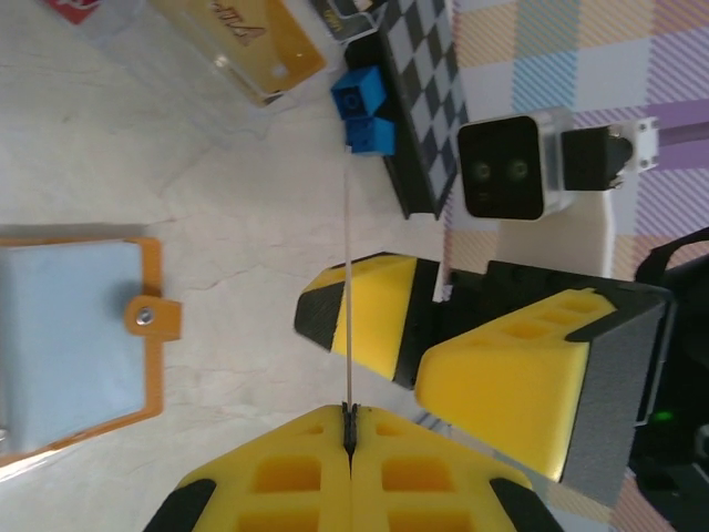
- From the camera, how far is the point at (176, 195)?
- 26.6 centimetres.
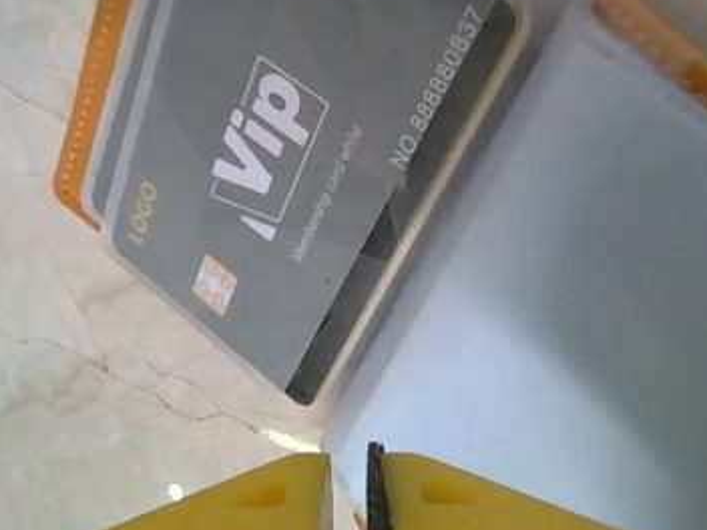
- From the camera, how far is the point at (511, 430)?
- 12.6 centimetres.
